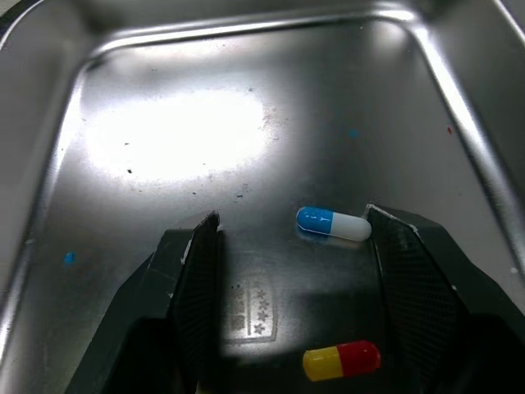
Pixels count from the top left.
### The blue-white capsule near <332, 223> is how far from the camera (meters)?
Looks like 0.099 meters.

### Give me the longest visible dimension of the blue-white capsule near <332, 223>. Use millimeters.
close to 23 millimeters

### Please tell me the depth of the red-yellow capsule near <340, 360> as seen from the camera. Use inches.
About 3.2 inches.

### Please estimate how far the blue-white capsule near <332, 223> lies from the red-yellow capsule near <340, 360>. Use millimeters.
Estimated: 38 millimeters.

